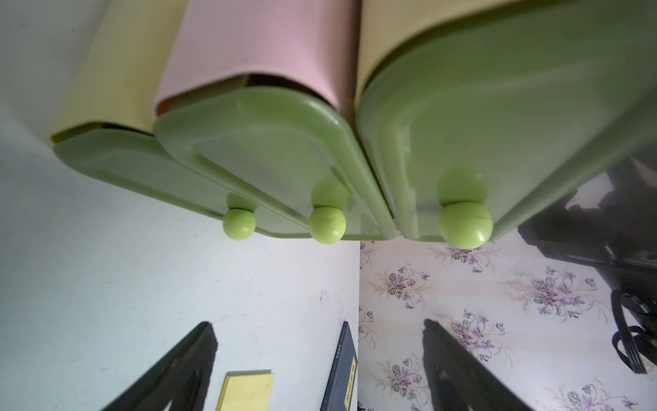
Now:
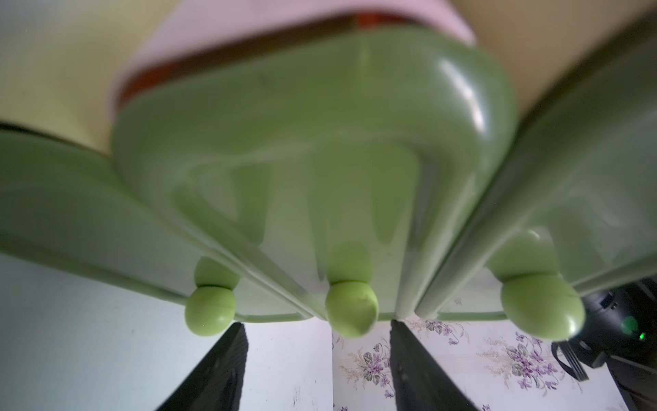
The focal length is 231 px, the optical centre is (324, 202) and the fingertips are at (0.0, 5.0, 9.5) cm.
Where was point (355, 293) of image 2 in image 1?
[326, 214]
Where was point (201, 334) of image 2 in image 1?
[232, 238]
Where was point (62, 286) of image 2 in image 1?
[151, 203]
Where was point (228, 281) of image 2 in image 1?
[249, 206]
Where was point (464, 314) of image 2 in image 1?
[433, 236]
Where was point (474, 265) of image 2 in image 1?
[402, 196]
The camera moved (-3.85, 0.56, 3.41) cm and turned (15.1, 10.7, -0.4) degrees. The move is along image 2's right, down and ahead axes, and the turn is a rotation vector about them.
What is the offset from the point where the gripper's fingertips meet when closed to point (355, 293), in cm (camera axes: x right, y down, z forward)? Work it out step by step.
Match in image 1: (326, 214)
Lens distortion: small
With the camera's turn undone = (326, 214) rotated by (-15.1, -10.7, 0.4) degrees = (281, 278)
Shift in x = 281 - 355 = -74 px
Pixels from centre = 281 - 324 = -43 px
Depth = (focal length * move right - pixels from centre * move ahead) / shift = (231 * (-3.85) - (-43) * 3.41) / (-74) = (-889.35 - (-146.63)) / (-74) = -742.72 / (-74) = 10.0 cm
Right of the camera ~ 1.3 cm
Down from the camera ~ 3.7 cm
Offset = (right, down, depth) - fingertips = (1.3, 3.7, 10.0) - (0.0, 5.0, 9.5) = (1.3, -1.3, 0.5) cm
Would closing now pinch that exact spot? maybe
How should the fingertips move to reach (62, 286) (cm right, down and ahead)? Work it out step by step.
Match in image 1: (151, 203)
Lens distortion: small, but non-square pixels can throw off triangulation
Estimated depth ~ 9.4 cm
Right of the camera ~ -10.8 cm
Down from the camera ~ 3.2 cm
Offset = (right, down, depth) - fingertips = (-10.8, 3.2, 9.4) - (0.0, 5.0, 9.5) = (-10.8, -1.8, -0.1) cm
Would closing now pinch that exact spot? no
